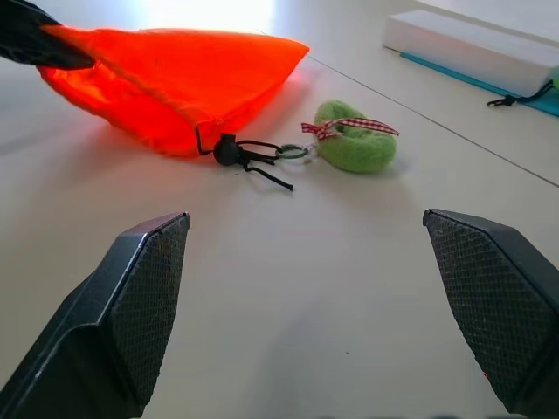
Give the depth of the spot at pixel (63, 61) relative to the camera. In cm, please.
About 21.0 cm.
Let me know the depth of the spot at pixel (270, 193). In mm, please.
About 213 mm.
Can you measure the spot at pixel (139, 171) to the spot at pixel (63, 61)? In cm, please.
About 8.0 cm.
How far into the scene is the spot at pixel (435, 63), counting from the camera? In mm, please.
About 393 mm.
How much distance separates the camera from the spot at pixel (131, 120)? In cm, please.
About 22.9 cm.
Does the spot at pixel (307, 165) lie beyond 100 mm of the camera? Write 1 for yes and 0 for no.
1
